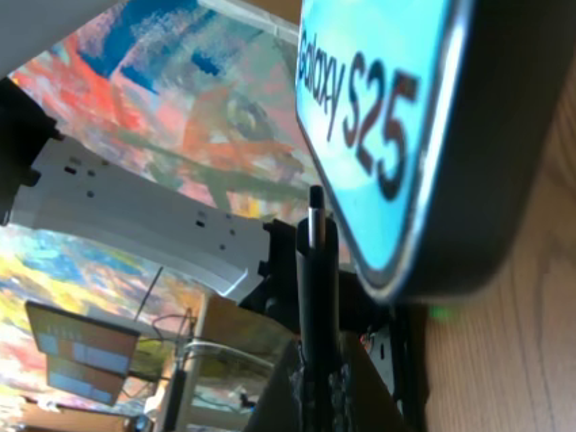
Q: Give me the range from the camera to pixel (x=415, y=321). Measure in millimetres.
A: The depth is 424 mm.
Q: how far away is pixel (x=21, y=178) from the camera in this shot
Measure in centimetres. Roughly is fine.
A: The camera is 32 cm from pixel (x=21, y=178).
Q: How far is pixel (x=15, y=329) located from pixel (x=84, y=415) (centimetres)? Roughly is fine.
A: I'd say 130 cm.
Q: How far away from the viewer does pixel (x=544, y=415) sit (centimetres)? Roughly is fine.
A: Roughly 27 cm.
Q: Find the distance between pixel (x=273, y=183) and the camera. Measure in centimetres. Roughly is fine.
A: About 116 cm from the camera.
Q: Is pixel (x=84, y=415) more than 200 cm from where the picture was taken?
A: Yes
